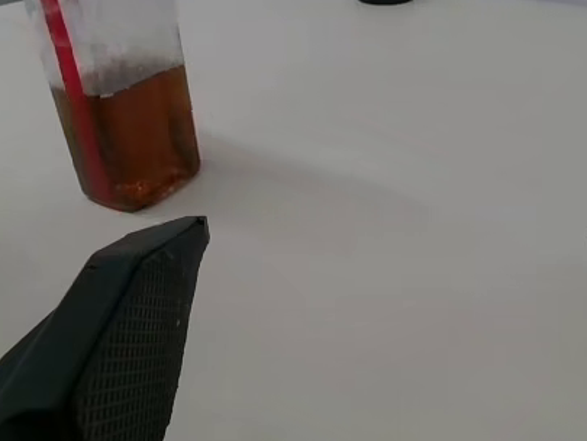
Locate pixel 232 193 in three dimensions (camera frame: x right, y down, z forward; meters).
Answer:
(-0.031, -0.014, 0.299)

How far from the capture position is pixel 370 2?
1.927 feet

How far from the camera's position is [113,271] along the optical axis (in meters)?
0.075

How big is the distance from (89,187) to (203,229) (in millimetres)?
209

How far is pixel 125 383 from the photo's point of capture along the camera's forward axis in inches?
2.77

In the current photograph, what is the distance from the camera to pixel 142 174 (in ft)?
0.923

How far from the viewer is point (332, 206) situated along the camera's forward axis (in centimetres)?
28.0

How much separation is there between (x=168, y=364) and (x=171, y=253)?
0.016m

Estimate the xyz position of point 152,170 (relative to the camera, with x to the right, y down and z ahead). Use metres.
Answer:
(-0.068, -0.025, 0.284)

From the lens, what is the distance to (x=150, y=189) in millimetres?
287

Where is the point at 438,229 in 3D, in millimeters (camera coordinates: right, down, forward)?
(66, 4, 254)

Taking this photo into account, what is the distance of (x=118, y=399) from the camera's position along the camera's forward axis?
6.8 cm

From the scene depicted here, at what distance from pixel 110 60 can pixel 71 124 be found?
3.8cm

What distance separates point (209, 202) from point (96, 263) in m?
0.218

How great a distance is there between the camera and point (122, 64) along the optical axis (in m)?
0.255

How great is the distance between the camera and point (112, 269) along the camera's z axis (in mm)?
76
